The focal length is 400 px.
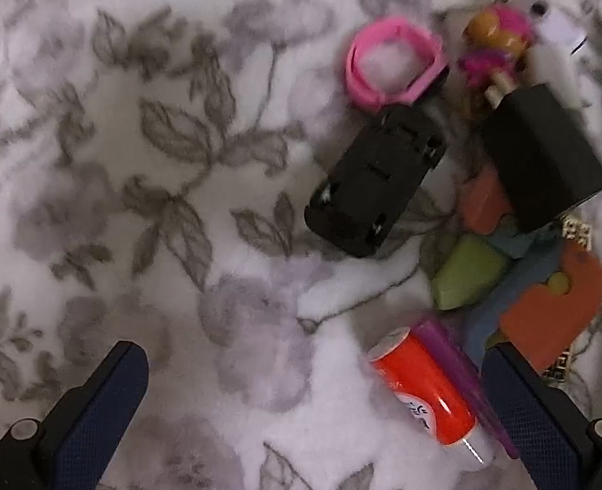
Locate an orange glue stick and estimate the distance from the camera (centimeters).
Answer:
[420, 388], 14.1 centimeters

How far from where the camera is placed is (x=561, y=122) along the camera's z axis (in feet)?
0.407

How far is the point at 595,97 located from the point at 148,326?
294mm

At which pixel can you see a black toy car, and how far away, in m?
[375,185], 0.157 m

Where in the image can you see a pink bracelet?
[394,63]

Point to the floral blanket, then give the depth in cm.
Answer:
(68, 150), 19.3 cm

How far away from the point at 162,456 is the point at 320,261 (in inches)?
4.67

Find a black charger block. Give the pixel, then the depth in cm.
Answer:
[542, 159], 12.4 cm

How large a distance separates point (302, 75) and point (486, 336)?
156 millimetres

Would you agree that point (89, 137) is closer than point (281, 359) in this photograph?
No

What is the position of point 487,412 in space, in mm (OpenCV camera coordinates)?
(79, 72, 146)

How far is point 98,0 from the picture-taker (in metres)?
0.218

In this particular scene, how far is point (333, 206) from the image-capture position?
0.518 feet

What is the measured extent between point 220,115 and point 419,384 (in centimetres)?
15.7

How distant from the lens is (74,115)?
19.7cm

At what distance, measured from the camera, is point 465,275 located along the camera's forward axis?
6.35 inches

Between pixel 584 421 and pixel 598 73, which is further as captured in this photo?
pixel 598 73

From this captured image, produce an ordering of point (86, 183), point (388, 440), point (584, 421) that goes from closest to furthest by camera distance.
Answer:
1. point (584, 421)
2. point (388, 440)
3. point (86, 183)

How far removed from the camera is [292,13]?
20.7 cm

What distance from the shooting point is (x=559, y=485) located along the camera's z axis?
0.060m

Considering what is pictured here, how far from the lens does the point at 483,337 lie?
0.483 feet

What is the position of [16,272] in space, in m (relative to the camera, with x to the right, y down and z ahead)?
(-0.158, 0.016, 0.179)
